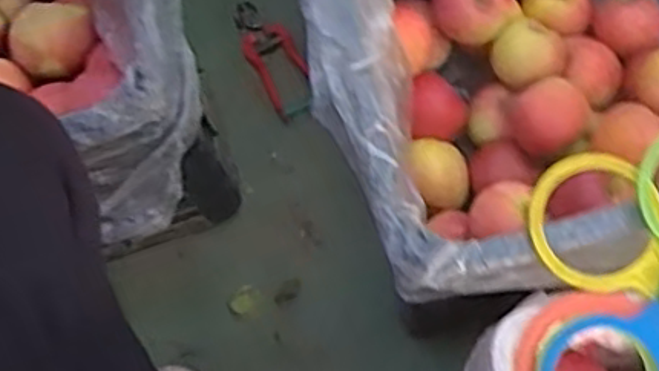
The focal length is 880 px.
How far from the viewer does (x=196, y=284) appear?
88.9 cm

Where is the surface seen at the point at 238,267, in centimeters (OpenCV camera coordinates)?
(-8.8, 8.0, 89.1)

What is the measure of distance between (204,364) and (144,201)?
0.768 ft

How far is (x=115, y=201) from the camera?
0.69 meters

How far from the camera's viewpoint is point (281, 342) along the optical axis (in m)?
0.86

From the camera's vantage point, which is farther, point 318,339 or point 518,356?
point 318,339

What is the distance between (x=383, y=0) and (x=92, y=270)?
30.3cm

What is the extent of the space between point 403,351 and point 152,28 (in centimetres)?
37.9

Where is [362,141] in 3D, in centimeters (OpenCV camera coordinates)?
(2.3, -3.0, 61.0)

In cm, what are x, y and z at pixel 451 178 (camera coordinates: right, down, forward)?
(11.2, -0.6, 80.2)

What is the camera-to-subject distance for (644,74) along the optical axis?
0.78 metres

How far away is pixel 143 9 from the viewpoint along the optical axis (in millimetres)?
655

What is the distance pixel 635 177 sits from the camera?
57.4 centimetres

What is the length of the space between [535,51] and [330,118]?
0.698 feet

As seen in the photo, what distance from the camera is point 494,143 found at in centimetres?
82.2

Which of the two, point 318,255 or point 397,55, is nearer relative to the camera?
point 397,55

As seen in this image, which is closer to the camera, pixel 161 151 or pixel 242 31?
pixel 161 151

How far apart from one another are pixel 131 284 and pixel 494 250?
0.43 meters

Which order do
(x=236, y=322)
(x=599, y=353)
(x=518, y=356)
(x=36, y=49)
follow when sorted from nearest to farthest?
(x=518, y=356)
(x=599, y=353)
(x=36, y=49)
(x=236, y=322)

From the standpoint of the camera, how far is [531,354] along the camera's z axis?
567 mm

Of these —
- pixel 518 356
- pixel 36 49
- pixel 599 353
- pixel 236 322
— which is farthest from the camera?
pixel 236 322

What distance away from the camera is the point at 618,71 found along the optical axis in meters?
0.84

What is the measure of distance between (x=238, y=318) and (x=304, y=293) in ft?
0.22
